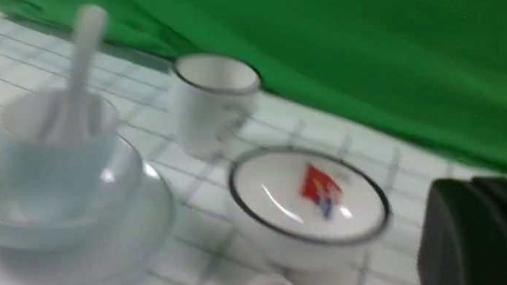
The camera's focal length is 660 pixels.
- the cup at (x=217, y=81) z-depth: 57.8cm.
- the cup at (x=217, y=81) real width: 7.0cm.
